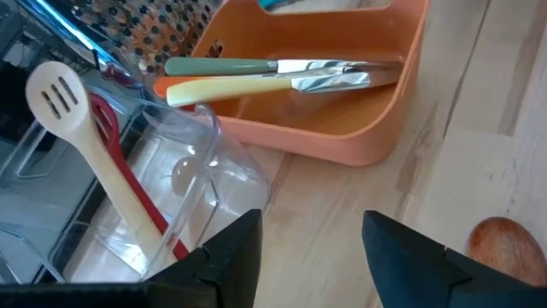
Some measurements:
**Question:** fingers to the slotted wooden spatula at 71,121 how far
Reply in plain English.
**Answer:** It's 12.0in.

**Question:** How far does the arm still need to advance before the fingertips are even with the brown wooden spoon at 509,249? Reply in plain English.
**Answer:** 2.5in more.

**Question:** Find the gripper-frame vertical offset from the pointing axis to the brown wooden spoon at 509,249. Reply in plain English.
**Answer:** Should be 2.2in down.

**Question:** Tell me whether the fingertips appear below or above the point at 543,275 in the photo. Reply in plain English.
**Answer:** The fingertips appear above the point at 543,275 in the photo.

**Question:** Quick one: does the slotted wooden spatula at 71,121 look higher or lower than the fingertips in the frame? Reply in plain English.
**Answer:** In the frame, the slotted wooden spatula at 71,121 appears higher than the fingertips.

